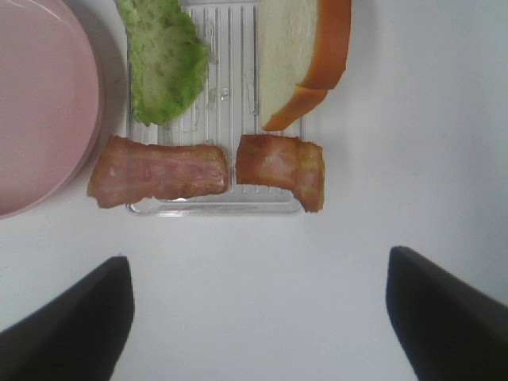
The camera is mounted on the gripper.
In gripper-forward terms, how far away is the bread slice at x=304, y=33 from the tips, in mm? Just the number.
128
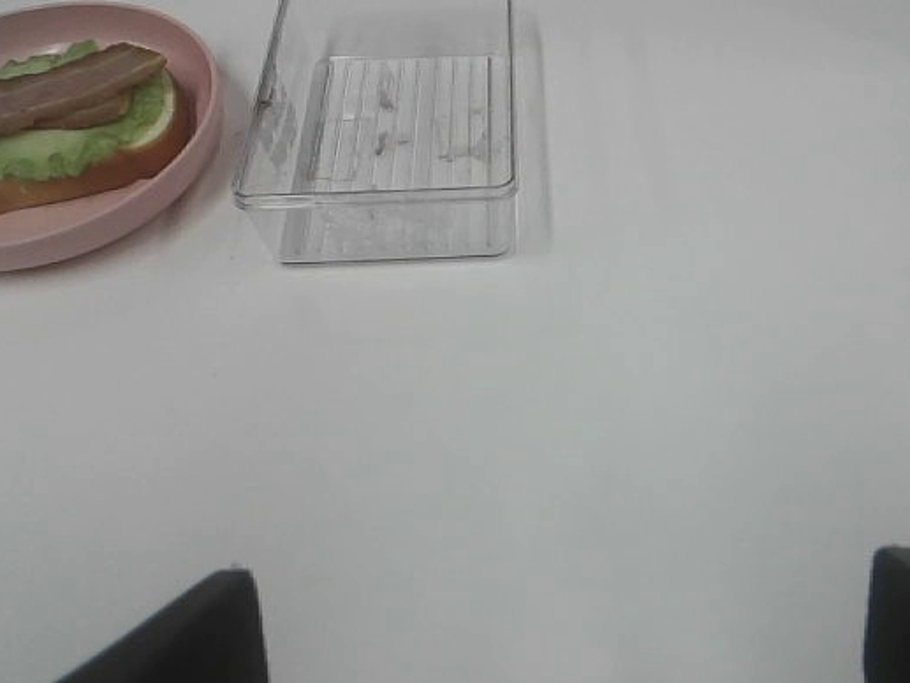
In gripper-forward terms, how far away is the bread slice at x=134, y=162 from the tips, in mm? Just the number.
383
